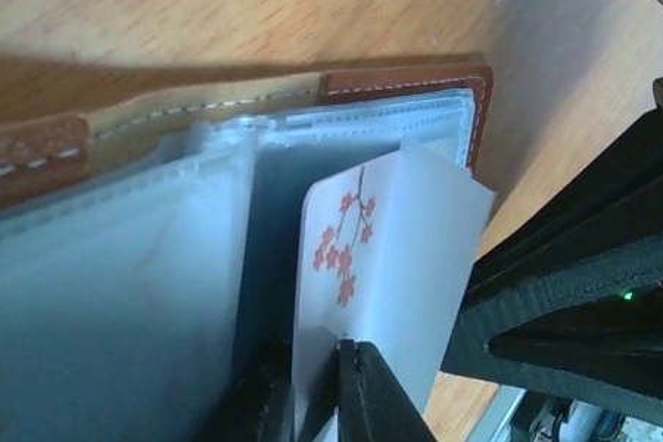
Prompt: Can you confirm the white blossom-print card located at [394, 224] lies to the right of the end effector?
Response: Yes.

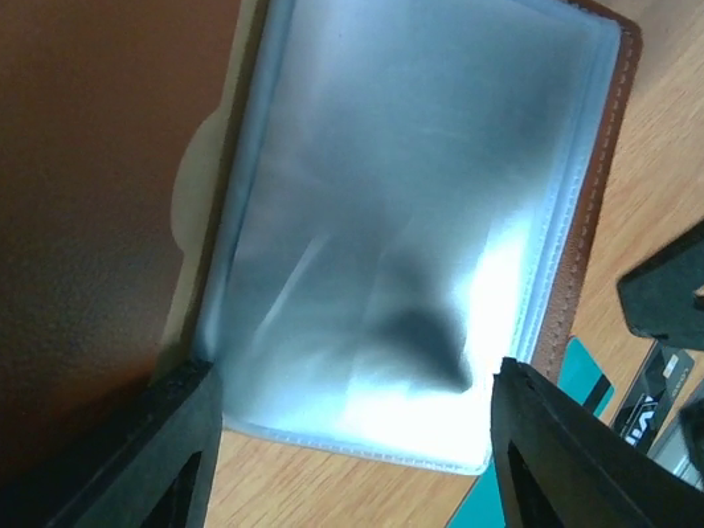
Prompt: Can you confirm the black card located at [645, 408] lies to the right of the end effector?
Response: Yes.

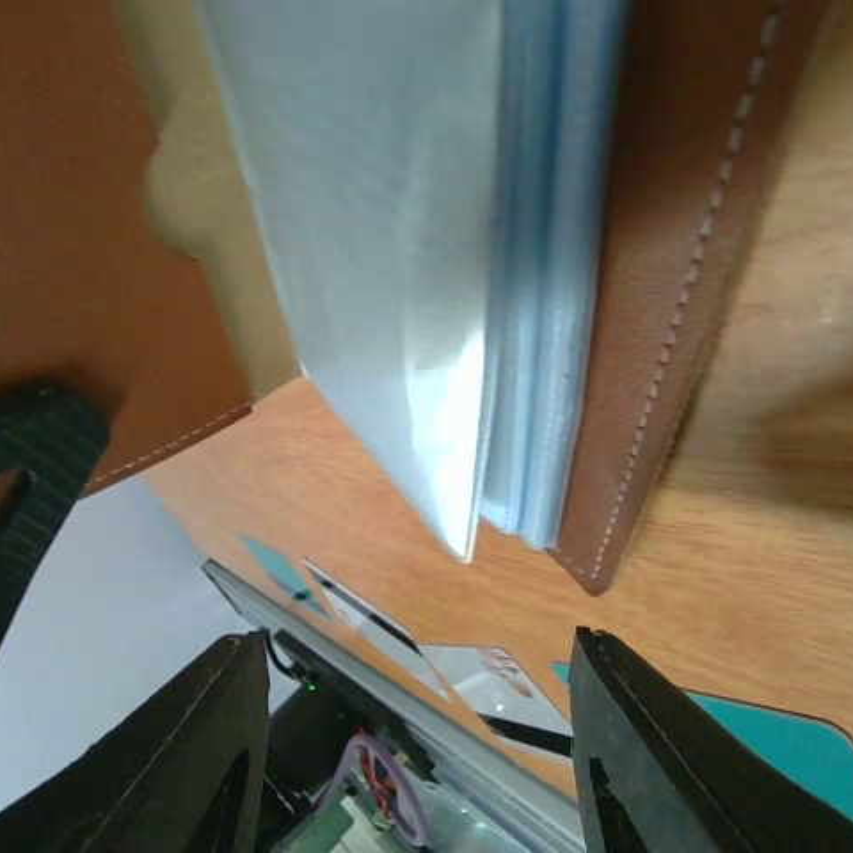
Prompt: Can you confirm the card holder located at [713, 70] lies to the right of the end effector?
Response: Yes.

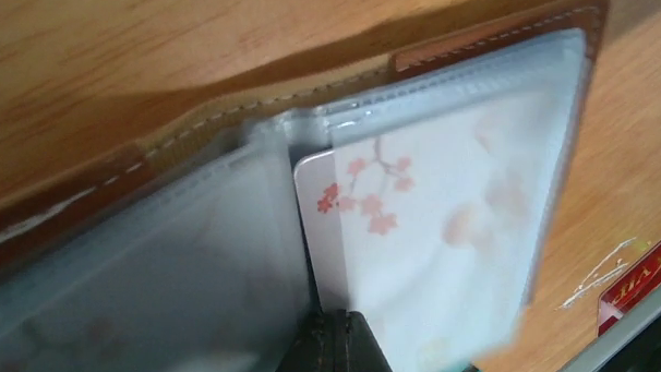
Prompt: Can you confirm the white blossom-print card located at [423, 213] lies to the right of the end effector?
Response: Yes.

